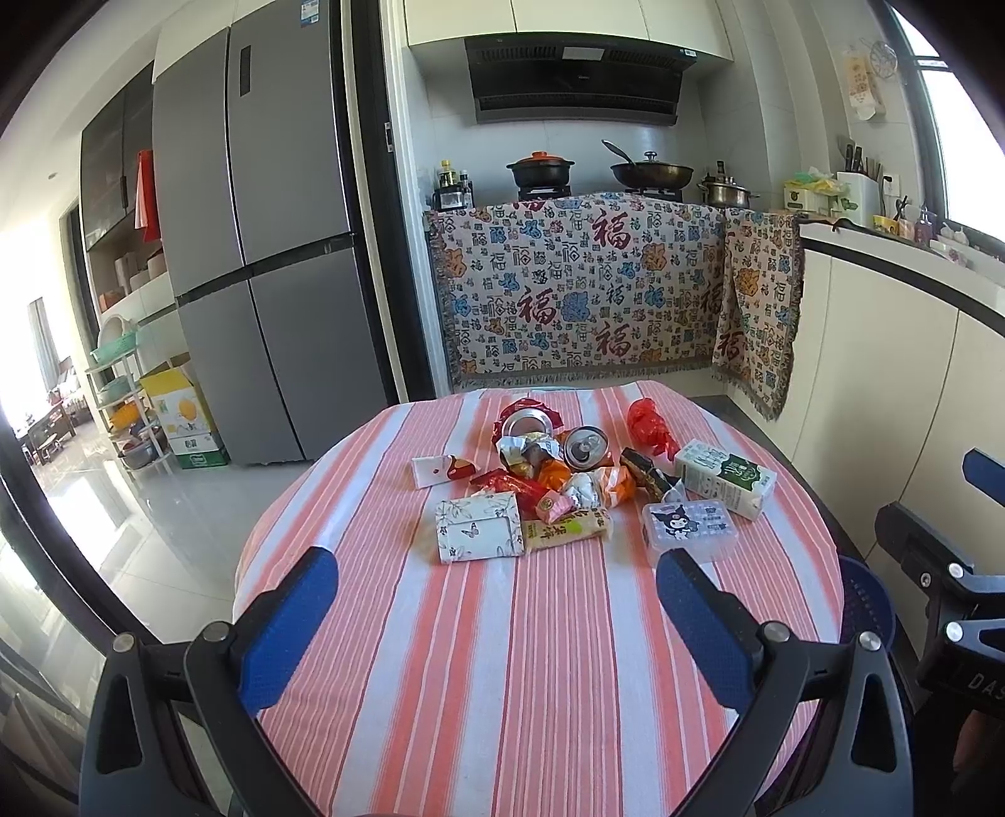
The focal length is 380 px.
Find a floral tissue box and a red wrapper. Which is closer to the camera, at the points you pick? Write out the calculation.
Floral tissue box: pixel (479, 526), depth ≈ 36.3 cm
Red wrapper: pixel (651, 432), depth ≈ 45.2 cm
Comparison: 36.3 < 45.2
Closer to the camera: floral tissue box
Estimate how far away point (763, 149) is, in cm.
71.8
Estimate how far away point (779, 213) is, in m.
0.719
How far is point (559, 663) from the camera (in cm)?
25.0
